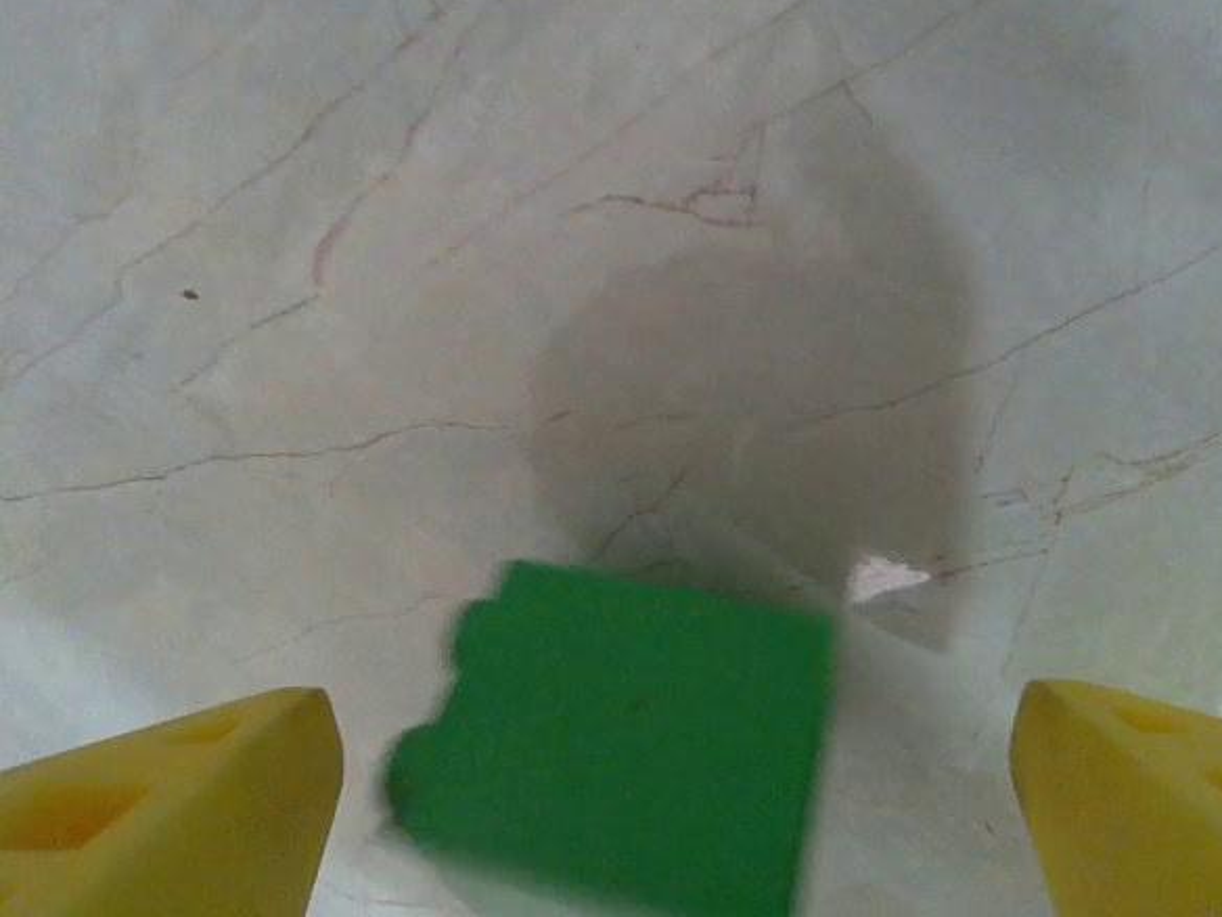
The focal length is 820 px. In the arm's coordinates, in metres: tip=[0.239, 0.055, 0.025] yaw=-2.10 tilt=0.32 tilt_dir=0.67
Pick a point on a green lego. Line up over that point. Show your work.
Green lego: pixel (616, 740)
Going straight down, the gripper lands at: (672, 727)
Error right in the image: about -0.004 m
Error up in the image: about 0.005 m
Image right, in the arm's axes = (cos(yaw), sin(yaw)) = (cos(-2.10), sin(-2.10)) = (-0.505, -0.863)
Image up, in the arm's axes = (-sin(yaw), cos(yaw)) = (0.863, -0.505)
Move = error right * image right + error up * image up = -0.004 * (-0.505, -0.863) + 0.005 * (0.863, -0.505) = (0.006, 0.001) m
Target = tip + move = (0.239, 0.055) + (0.006, 0.001) = (0.245, 0.056) m
Length of the move = sqrt(0.006^2 + 0.001^2) = 0.006 m
Lined up before moving (within 0.02 m)? 0.006 < 0.02, so yes
